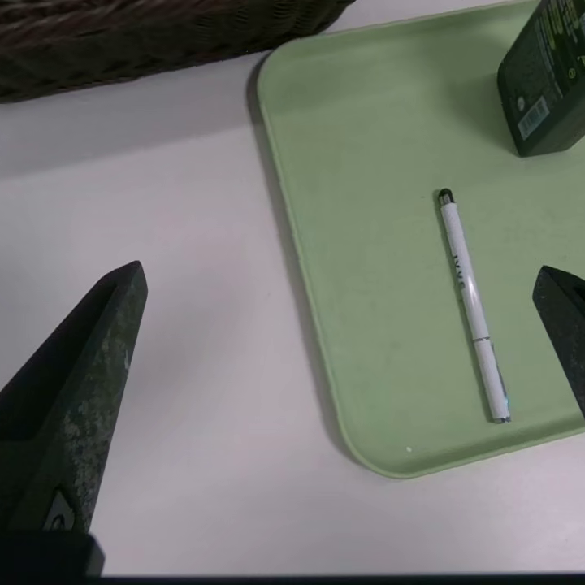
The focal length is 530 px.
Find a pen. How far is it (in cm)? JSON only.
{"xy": [449, 210], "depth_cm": 31.1}
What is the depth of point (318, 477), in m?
0.285
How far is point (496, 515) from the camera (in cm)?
28.4
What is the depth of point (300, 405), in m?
0.293
